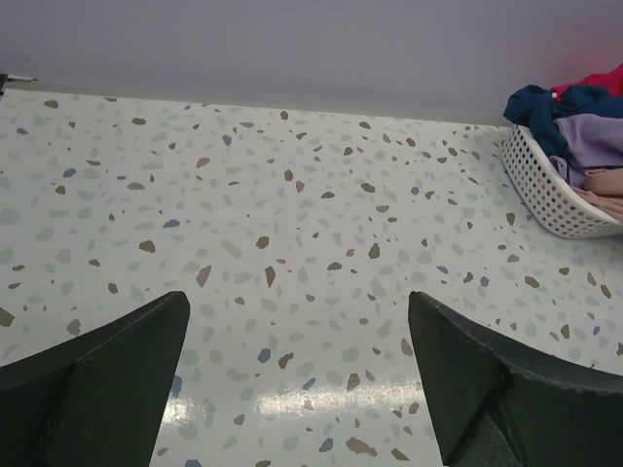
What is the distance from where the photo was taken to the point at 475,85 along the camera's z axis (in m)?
0.622

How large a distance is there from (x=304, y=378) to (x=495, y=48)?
54.8cm

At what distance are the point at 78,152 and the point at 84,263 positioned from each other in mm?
163

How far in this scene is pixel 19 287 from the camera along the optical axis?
1.248 feet

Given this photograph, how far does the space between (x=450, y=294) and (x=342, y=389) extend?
182 millimetres

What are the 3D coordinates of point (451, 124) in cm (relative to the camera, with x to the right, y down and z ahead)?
(22.7, -19.2, 64.3)

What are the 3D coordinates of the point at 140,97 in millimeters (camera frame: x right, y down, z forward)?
(-259, -203, 550)

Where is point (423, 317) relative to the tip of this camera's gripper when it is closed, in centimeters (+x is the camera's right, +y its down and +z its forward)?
(4.4, 0.3, -2.1)

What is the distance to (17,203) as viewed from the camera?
42.6 cm

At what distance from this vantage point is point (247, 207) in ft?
1.579

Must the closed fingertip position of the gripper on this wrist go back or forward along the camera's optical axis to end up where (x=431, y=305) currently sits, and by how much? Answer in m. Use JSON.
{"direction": "back", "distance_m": 0.026}

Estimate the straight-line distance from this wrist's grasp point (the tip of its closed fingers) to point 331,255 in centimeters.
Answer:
31.9

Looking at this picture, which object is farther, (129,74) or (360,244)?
(129,74)

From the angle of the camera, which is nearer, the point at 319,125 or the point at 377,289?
the point at 377,289

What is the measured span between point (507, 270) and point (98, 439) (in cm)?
51.5

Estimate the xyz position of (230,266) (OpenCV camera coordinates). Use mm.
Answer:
(-100, 34, 435)

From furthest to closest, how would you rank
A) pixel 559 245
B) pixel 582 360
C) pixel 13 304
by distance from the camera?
1. pixel 559 245
2. pixel 582 360
3. pixel 13 304

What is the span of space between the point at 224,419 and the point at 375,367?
0.526ft

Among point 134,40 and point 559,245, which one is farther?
point 559,245

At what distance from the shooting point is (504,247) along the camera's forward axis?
1.716 ft

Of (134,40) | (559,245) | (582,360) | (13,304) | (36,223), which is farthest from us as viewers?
(559,245)

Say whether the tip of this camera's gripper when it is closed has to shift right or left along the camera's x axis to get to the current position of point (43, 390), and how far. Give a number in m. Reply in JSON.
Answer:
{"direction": "left", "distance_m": 0.042}

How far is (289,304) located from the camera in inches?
16.69

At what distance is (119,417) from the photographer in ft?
0.311

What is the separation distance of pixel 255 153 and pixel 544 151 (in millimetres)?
395

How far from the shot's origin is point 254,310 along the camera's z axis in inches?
16.24

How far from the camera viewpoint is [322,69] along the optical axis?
22.53 inches
